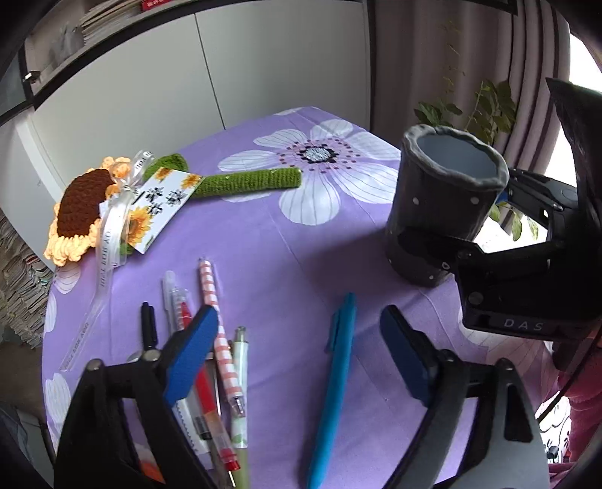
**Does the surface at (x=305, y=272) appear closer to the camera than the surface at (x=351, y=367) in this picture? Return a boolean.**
False

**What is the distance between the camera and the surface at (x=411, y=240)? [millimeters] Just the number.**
131

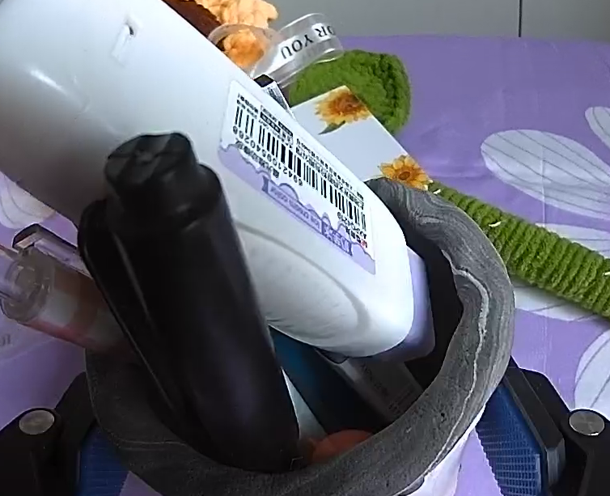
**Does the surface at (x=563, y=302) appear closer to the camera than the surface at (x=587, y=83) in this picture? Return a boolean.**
True

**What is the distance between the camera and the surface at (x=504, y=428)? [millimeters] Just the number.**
89

